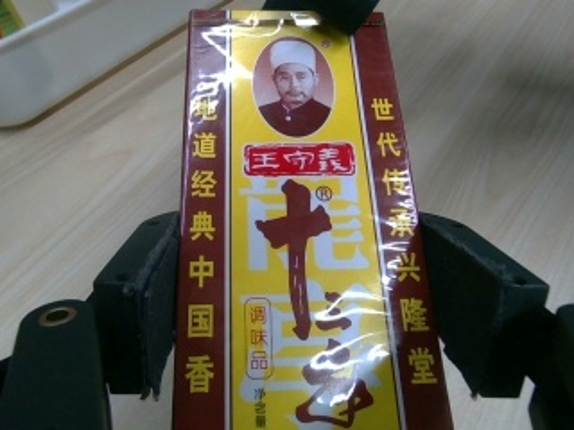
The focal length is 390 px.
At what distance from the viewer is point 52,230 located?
0.566ft

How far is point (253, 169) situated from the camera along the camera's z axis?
0.09 metres

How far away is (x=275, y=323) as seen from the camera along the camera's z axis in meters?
0.07

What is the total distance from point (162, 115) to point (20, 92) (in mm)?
70

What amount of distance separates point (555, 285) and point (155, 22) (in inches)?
10.06

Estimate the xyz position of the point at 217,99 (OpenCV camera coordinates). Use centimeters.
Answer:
(-1.6, -2.7, 9.1)

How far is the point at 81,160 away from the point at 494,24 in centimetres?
30.6

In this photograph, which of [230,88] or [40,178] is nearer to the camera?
[230,88]

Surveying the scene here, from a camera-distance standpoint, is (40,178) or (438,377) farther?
(40,178)

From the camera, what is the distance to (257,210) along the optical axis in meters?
0.08

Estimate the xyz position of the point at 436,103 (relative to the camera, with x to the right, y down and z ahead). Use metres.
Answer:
(0.092, -0.069, 0.245)

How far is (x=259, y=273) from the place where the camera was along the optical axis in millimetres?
78

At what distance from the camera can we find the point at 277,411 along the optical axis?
0.07 m

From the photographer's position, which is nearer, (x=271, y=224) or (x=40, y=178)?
(x=271, y=224)

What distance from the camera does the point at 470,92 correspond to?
0.834 ft

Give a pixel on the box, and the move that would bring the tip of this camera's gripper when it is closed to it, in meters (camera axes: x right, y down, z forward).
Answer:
[307,235], offset (0.000, -0.002, -0.031)

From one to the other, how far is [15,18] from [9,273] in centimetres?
11.3

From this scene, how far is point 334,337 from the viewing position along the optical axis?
7.4 cm
